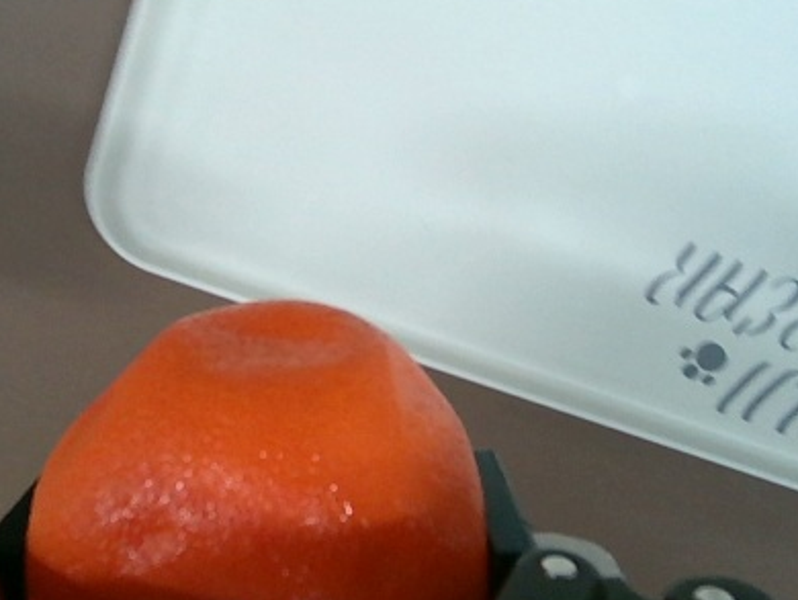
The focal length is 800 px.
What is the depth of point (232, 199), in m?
0.33
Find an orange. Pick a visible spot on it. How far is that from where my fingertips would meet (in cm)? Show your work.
Where the fingertips would meet: pixel (279, 507), depth ≈ 16.4 cm
Orange: pixel (256, 515), depth ≈ 11.0 cm
Forward = object depth − fingertip depth = 11.0 − 16.4 = -5.4 cm
Right of the fingertips ≈ 0.0 cm
Down from the fingertips ≈ -1.9 cm
Total distance = √(forward² + right² + down²) = √((-5.4)² + 0.0² + (-1.9)²) = 5.7 cm
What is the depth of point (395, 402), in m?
0.13
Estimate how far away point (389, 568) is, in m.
0.11
